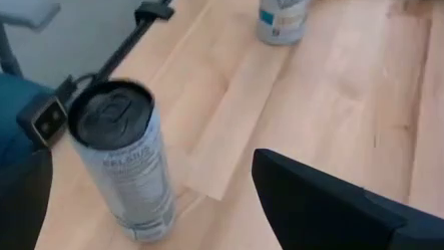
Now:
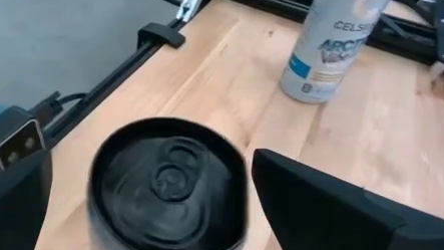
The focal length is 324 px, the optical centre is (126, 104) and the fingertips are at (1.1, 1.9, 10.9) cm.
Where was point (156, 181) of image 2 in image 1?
[103, 114]
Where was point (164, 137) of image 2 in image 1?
[112, 90]
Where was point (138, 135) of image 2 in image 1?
[97, 92]
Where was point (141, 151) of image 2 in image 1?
[96, 101]
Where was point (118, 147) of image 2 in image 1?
[84, 103]
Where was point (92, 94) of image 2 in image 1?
[100, 73]
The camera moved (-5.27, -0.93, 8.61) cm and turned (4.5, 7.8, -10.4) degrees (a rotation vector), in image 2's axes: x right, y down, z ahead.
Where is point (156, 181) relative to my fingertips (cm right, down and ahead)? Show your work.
In image 1: (103, 114)
Lens distortion: small
Without the rotation = (103, 114) rotated by (-4.5, -7.8, 10.4) degrees = (54, 131)
Parallax in x = 54 - 156 = -102 px
Pixels from centre = 54 - 126 = -72 px
Depth = (focal length · move right - pixels from centre · move ahead) / parallax = (324 · (-5.27) - (-72) · 8.61) / (-102) = (-1707.48 - (-619.92)) / (-102) = -1087.56 / (-102) = 10.7 cm
Right of the camera = (x - centre x) · depth / focal length = (156 - 126) · 10.7 / 324 = 1.0 cm
Down from the camera = (y - centre y) · depth / focal length = (181 - 104) · 10.7 / 324 = 2.5 cm
From the fingertips = (right, down, depth) - fingertips = (1.0, 2.5, 10.7) - (1.1, 1.9, 10.9) = (-0.1, 0.6, -0.2) cm
Between the fingers? yes
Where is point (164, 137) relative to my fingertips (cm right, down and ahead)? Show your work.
In image 1: (112, 90)
Lens distortion: small
Without the rotation = (112, 90) rotated by (-4.5, -7.8, 10.4) degrees = (68, 109)
Parallax in x = 68 - 164 = -96 px
Pixels from centre = 68 - 126 = -58 px
Depth = (focal length · move right - pixels from centre · move ahead) / parallax = (324 · (-5.27) - (-58) · 8.61) / (-96) = (-1707.48 - (-499.38)) / (-96) = -1208.1 / (-96) = 12.6 cm
Right of the camera = (x - centre x) · depth / focal length = (164 - 126) · 12.6 / 324 = 1.5 cm
Down from the camera = (y - centre y) · depth / focal length = (137 - 104) · 12.6 / 324 = 1.3 cm
From the fingertips = (right, down, depth) - fingertips = (1.5, 1.3, 12.6) - (1.1, 1.9, 10.9) = (0.4, -0.6, 1.7) cm
Between the fingers? no
